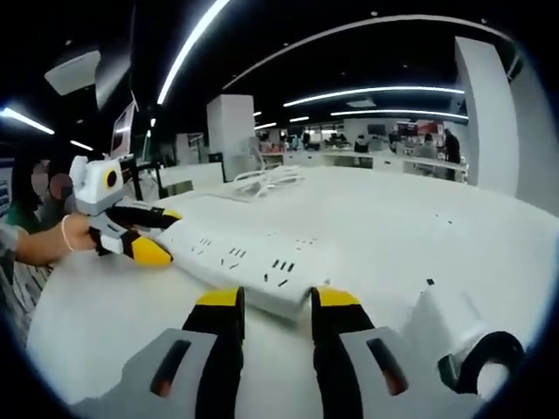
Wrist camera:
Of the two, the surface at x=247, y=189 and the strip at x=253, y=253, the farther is the surface at x=247, y=189.
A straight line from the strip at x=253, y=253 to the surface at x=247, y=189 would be 33.4 centimetres long.
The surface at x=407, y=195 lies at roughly 37.3 centimetres from the camera.
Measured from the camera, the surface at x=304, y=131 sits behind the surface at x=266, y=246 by 471.8 centimetres.
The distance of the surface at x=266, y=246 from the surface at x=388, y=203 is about 28.8 centimetres.
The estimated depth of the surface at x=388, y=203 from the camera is 32.6 centimetres.
